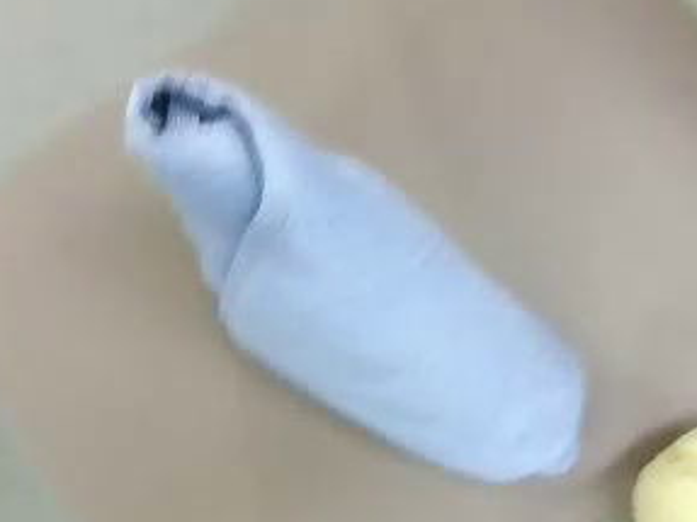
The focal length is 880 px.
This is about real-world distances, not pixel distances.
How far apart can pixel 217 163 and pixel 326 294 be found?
68 mm

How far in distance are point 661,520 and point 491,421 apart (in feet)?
0.294

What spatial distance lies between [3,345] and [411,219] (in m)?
0.237

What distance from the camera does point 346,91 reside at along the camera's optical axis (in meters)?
0.430

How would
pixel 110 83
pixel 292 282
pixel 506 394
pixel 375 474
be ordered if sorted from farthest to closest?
1. pixel 110 83
2. pixel 375 474
3. pixel 506 394
4. pixel 292 282

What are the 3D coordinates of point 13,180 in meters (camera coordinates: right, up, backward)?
(-0.171, 0.043, -0.428)

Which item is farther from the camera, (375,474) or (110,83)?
(110,83)

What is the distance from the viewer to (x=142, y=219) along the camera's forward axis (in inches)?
16.78

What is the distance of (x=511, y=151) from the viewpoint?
42.7cm

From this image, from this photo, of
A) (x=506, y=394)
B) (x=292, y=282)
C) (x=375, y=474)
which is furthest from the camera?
(x=375, y=474)

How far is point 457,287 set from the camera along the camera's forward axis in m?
0.323

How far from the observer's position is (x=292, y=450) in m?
0.419

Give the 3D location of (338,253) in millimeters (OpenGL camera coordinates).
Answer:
(-3, 2, -275)

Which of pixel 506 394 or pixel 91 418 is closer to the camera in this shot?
pixel 506 394

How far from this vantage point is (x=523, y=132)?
1.403ft

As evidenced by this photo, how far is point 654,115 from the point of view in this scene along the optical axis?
1.404ft

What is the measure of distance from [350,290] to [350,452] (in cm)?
15.4

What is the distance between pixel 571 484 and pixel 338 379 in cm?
15.1

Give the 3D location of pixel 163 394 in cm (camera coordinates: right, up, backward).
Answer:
(-9.0, -6.5, -42.1)

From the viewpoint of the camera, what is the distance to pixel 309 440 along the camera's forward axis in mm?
419

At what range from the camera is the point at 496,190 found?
16.77 inches

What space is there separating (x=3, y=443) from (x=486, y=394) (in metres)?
1.144

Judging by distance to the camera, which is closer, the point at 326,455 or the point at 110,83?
the point at 326,455
